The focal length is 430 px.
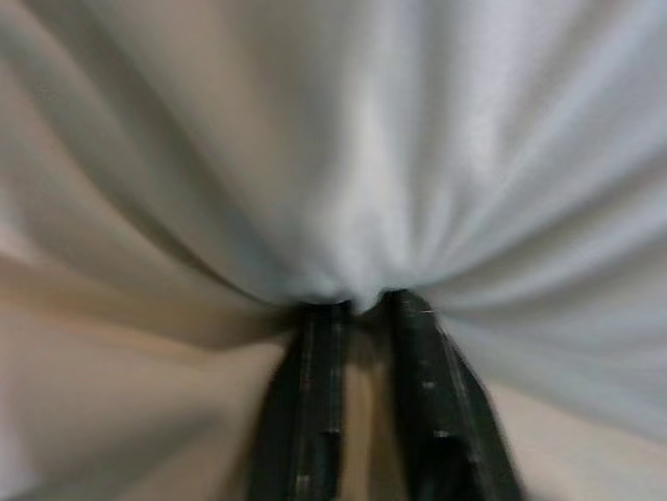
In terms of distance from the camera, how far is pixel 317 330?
3.09 inches

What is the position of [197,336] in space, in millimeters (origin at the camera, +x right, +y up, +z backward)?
(-27, -17, -85)

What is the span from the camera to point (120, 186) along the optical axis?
2.96 inches

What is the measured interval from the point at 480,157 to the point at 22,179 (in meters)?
0.078

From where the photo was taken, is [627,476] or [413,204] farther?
[627,476]

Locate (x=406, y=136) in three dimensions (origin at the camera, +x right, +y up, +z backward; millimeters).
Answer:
(11, 18, -66)

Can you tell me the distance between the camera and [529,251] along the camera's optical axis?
0.083m

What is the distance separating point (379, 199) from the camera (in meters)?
0.069

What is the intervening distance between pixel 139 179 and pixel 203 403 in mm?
42

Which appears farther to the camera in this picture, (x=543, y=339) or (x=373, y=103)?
(x=543, y=339)

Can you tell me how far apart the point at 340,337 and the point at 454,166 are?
0.036 meters

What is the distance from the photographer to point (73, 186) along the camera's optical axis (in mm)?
75

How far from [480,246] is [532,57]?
0.108ft

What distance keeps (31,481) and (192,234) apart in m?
0.050

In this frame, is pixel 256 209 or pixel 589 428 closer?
pixel 256 209

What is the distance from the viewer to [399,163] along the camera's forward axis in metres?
0.067

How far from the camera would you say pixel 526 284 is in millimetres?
88

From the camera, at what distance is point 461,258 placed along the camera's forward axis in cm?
8.2

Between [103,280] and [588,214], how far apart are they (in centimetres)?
9.4

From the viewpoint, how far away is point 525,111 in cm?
6.6

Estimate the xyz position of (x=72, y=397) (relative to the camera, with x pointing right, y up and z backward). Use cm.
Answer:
(-4.7, -2.6, -7.6)
